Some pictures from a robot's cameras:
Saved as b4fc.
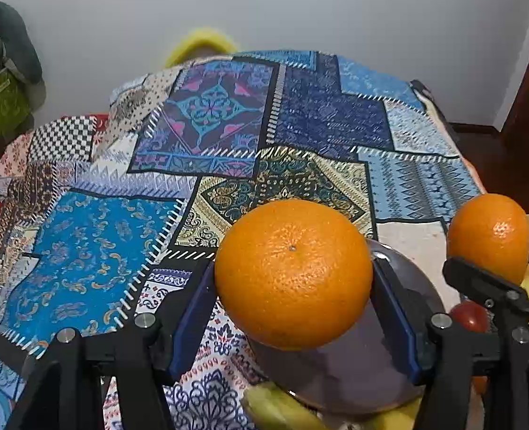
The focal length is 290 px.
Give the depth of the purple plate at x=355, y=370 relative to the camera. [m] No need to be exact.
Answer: about 0.21 m
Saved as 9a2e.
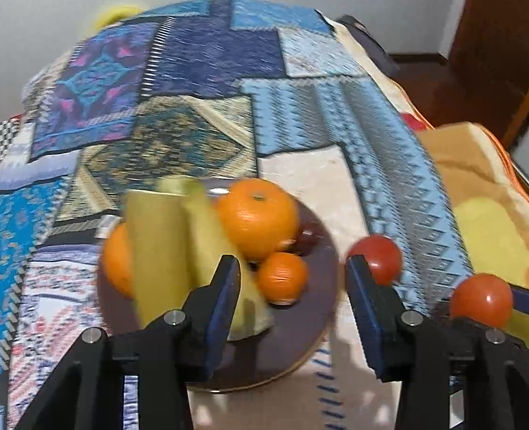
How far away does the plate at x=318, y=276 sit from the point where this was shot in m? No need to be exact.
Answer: about 0.22 m
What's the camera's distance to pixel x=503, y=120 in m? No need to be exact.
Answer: about 1.35 m
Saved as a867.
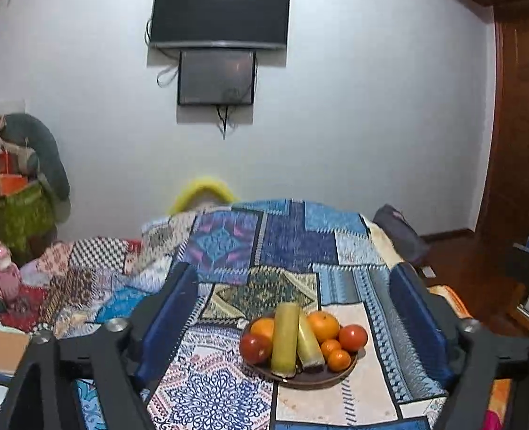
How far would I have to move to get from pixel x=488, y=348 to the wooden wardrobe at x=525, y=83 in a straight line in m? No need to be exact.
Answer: about 2.37 m
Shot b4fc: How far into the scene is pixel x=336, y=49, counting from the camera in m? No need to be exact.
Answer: about 1.22 m
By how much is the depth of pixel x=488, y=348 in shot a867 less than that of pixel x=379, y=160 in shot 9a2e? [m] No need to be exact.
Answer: 0.22 m
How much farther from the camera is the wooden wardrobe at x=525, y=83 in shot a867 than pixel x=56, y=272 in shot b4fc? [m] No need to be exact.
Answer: 1.02 m
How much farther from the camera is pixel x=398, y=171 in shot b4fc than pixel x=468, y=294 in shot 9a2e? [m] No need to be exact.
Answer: 0.25 m
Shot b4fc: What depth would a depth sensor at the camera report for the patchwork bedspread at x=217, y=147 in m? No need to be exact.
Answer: about 0.43 m
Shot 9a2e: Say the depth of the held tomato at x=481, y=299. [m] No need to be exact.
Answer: about 0.14 m
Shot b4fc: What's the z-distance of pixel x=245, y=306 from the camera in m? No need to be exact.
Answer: about 0.10 m
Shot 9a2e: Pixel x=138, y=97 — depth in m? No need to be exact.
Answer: about 0.36 m
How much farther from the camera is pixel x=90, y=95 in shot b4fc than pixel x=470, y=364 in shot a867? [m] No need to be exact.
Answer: 1.12 m
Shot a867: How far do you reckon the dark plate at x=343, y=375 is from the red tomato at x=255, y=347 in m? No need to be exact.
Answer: about 0.15 m
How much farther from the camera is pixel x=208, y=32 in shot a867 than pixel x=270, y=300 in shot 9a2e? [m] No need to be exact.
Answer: 1.05 m
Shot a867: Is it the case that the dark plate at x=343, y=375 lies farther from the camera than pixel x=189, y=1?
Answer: no
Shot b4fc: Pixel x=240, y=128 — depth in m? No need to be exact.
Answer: about 0.44 m
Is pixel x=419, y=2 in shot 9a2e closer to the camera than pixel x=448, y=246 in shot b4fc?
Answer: no
